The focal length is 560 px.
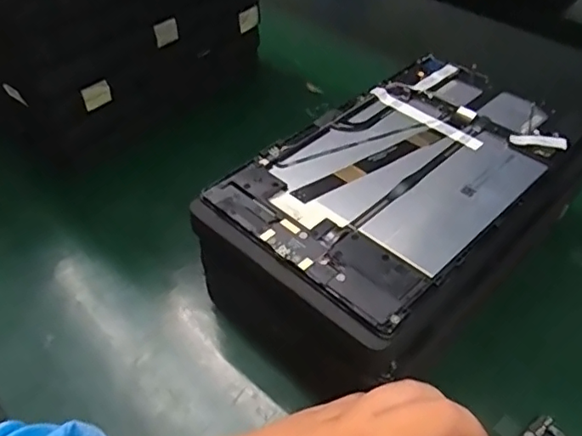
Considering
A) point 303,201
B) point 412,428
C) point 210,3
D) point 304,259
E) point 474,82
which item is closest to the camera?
point 412,428

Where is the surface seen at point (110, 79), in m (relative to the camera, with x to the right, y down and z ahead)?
(-0.157, -0.120, 0.481)

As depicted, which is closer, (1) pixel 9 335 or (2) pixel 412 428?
(2) pixel 412 428

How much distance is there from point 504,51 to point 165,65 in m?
0.754

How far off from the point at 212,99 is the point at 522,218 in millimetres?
334

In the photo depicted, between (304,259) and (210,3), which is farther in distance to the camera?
(210,3)

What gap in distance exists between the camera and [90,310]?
0.390 metres

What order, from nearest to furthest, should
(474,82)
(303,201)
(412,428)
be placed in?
(412,428), (303,201), (474,82)

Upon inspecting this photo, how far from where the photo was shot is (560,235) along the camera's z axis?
1.367 ft

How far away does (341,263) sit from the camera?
0.301 m

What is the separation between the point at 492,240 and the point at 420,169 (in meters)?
0.069

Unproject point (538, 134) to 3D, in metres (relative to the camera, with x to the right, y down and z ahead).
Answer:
(0.169, -0.057, 0.381)

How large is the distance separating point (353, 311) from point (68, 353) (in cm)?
20.1

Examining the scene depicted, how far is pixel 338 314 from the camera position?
0.286 metres

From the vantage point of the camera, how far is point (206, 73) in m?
0.552

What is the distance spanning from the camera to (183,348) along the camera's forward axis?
36.1 centimetres

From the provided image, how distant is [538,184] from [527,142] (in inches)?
1.63

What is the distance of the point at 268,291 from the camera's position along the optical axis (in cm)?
39.5

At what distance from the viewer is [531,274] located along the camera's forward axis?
0.389 metres

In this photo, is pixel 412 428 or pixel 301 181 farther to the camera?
pixel 301 181

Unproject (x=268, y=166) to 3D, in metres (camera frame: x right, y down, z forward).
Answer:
(-0.015, -0.034, 0.369)

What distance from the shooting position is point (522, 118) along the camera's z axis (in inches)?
15.52

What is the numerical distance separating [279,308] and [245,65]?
287 mm
